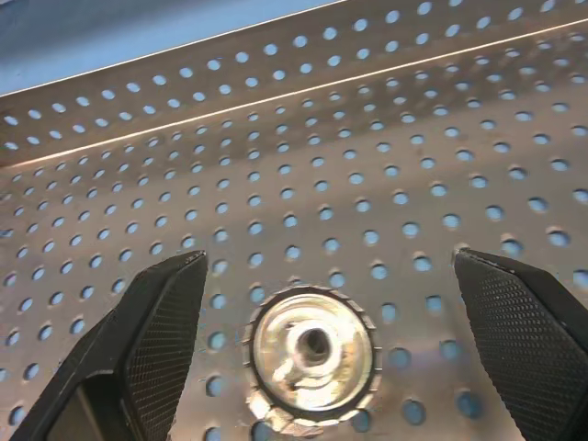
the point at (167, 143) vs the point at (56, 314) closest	The point at (56, 314).
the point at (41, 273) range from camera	19.0 centimeters.
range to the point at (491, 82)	19.7 centimeters.
